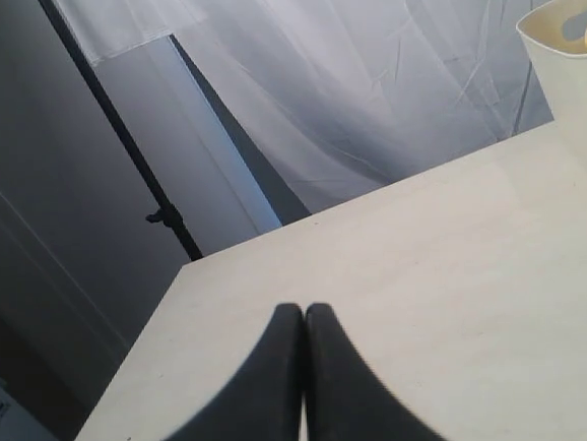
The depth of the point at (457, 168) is 64.2 centimetres.
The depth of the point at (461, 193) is 58.1 centimetres.
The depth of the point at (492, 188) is 55.8 centimetres.
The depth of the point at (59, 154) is 117.9 centimetres.
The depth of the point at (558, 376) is 32.8 centimetres.
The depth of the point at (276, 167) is 98.8 centimetres.
